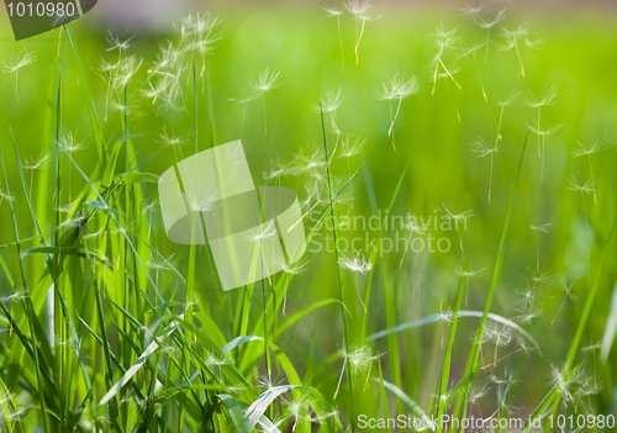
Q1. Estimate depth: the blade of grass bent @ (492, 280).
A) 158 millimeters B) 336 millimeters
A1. A

